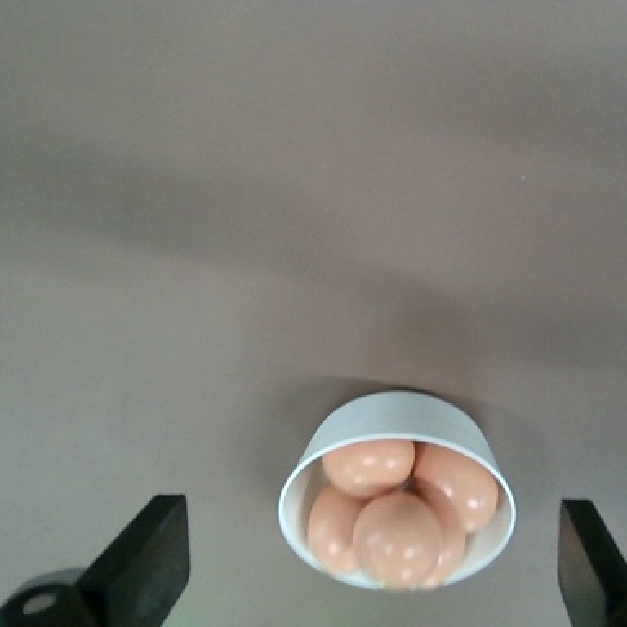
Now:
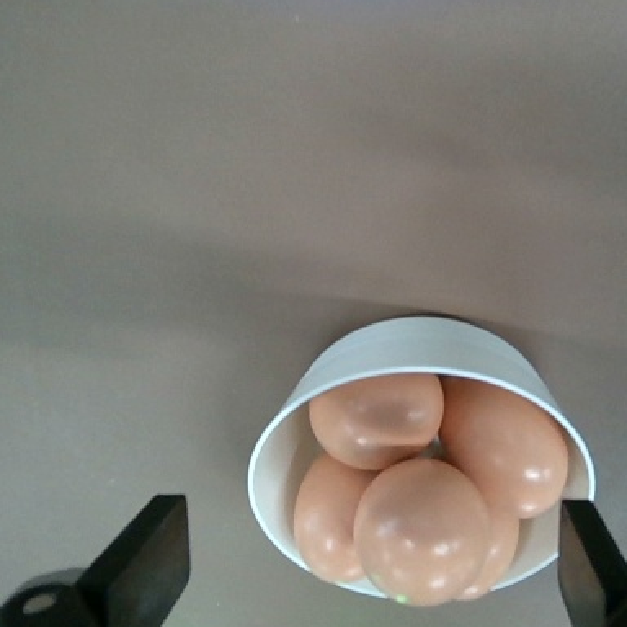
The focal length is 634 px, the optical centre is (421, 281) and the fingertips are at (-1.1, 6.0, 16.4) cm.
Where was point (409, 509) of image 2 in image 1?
[389, 526]
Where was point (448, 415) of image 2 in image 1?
[417, 463]
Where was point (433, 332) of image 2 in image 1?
[409, 406]
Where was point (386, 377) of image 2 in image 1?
[376, 441]
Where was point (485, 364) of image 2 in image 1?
[444, 432]
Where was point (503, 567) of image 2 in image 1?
[453, 565]
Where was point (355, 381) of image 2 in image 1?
[354, 443]
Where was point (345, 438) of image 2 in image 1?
[347, 476]
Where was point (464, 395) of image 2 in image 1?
[429, 451]
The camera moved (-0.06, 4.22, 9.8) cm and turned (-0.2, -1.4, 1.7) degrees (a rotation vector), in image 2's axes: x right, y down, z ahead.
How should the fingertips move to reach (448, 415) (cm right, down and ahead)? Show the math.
Same point in image 1: (417, 463)
Lens distortion: small
Without the rotation = (417, 463) rotated by (0.2, 1.4, -1.7) degrees = (438, 460)
Disparity in y = 460 - 415 = 45 px
Pixels from centre = 460 - 281 = 179 px
Depth = (focal length × move down - pixels from centre × move ahead) / disparity = (634 × 4.22 - 179 × 9.8) / 45 = (2675.48 - 1754.2) / 45 = 921.28 / 45 = 20.5 cm
Right of the camera = (x - centre x) × depth / focal length = (448 - 421) × 20.5 / 634 = 0.9 cm
Down from the camera = (y - centre y) × depth / focal length = (415 - 281) × 20.5 / 634 = 4.3 cm
Offset = (right, down, depth) - fingertips = (0.9, 4.3, 20.5) - (-1.1, 6.0, 16.4) = (2.0, -1.7, 4.1) cm
Between the fingers? no
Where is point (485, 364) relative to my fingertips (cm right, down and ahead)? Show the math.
Same point in image 1: (444, 432)
Lens distortion: small
Without the rotation = (444, 432) rotated by (0.2, 1.4, -1.7) degrees = (464, 429)
Disparity in y = 429 - 364 = 65 px
Pixels from centre = 429 - 281 = 148 px
Depth = (focal length × move down - pixels from centre × move ahead) / disparity = (634 × 4.22 - 148 × 9.8) / 65 = (2675.48 - 1450.4) / 65 = 1225.08 / 65 = 18.8 cm
Right of the camera = (x - centre x) × depth / focal length = (485 - 421) × 18.8 / 634 = 1.9 cm
Down from the camera = (y - centre y) × depth / focal length = (364 - 281) × 18.8 / 634 = 2.5 cm
Offset = (right, down, depth) - fingertips = (1.9, 2.5, 18.8) - (-1.1, 6.0, 16.4) = (3.0, -3.5, 2.4) cm
Between the fingers? no
